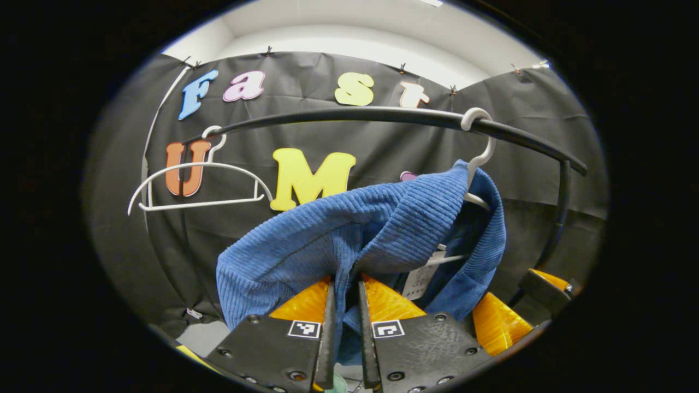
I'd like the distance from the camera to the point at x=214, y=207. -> About 609 millimetres
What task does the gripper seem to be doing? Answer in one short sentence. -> It is handling a blue garment on a hanger at a clothes rail.
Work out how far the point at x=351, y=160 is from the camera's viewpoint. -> About 716 millimetres
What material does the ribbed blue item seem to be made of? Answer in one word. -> Corduroy
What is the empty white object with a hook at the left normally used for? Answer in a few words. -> Hanging up clothes
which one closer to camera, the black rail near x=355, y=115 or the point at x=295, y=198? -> The black rail near x=355, y=115
